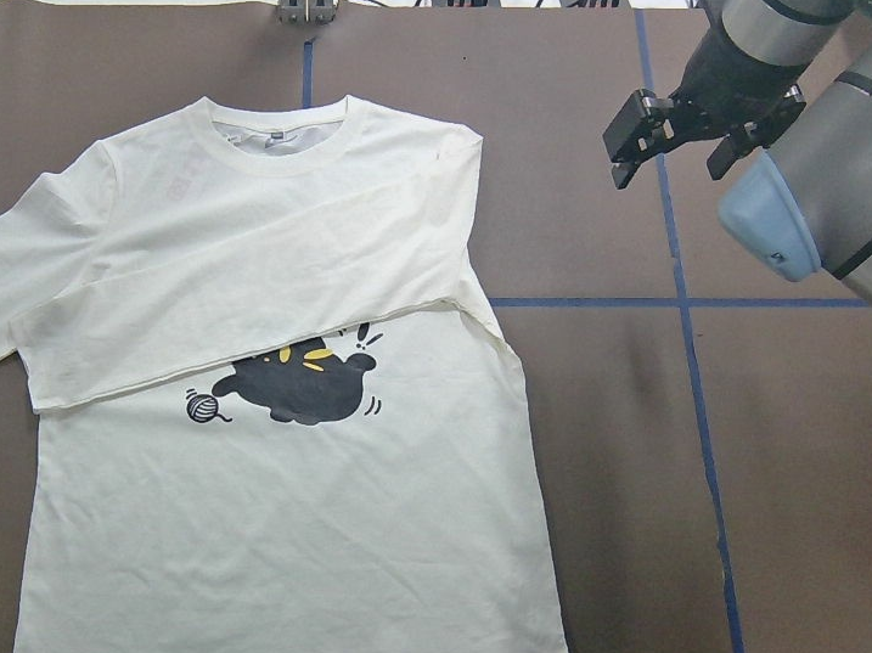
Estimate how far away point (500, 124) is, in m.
0.981
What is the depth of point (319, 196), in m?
0.935
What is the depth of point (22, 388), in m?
0.858
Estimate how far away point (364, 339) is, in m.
0.881
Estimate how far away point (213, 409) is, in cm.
84.9
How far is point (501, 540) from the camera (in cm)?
81.0
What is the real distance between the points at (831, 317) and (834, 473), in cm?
17.4
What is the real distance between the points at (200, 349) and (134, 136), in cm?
28.3
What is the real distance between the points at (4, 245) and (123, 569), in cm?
37.9
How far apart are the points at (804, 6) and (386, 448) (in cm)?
48.7
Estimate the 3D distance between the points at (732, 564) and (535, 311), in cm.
31.2
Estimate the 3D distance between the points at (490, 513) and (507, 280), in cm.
25.7
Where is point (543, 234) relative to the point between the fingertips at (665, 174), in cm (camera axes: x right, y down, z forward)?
-6.9, 2.1, 16.4
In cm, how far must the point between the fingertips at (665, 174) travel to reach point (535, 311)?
19.0
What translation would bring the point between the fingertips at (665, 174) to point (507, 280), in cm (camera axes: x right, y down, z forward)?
-11.3, 7.5, 13.9
